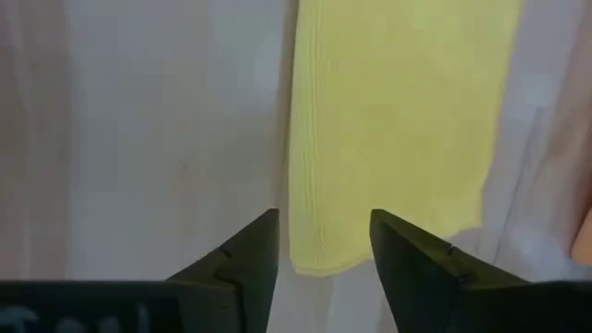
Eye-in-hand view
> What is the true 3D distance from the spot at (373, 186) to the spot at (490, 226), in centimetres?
The vector from the spot at (373, 186) to the spot at (490, 226) has a length of 12.7 centimetres.
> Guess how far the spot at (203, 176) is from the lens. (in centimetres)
In camera coordinates, the spot at (203, 176) has a depth of 14.8 centimetres.
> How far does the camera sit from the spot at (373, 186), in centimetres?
Relative to the camera, the spot at (373, 186) sits at a depth of 18.4 centimetres.
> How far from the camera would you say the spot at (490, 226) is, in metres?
The z-distance from the camera to the spot at (490, 226) is 0.239 metres.
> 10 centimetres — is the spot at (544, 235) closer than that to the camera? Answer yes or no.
no
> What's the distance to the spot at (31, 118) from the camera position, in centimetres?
The spot at (31, 118) has a depth from the camera of 11.8 centimetres.
